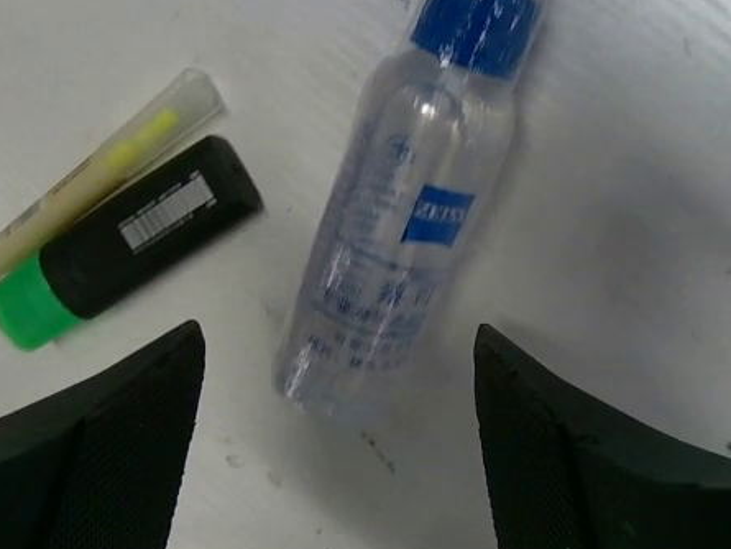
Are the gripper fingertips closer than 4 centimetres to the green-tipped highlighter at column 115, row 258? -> No.
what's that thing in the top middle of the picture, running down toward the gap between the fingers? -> it's a clear plastic bottle with a blue cap.
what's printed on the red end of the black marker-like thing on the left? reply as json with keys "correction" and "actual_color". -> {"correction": "the end isn't red, and no printing can be seen on it", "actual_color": "green"}
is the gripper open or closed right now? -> it's open, with a wide gap between the two fingers.
